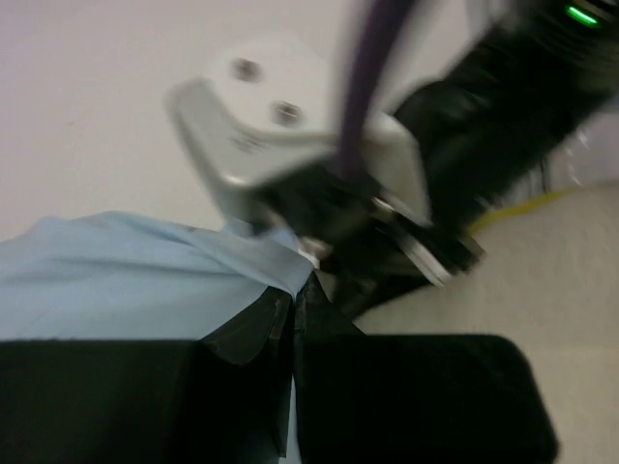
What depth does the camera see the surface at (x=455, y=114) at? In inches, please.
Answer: 5.5
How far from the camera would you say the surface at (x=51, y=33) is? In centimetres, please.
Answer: 48.8
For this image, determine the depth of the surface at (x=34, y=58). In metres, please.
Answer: 0.487
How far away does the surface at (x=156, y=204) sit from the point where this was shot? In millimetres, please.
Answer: 428
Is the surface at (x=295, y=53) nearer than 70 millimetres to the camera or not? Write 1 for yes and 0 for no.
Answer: 0
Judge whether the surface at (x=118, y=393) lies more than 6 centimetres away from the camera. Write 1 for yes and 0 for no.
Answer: 0
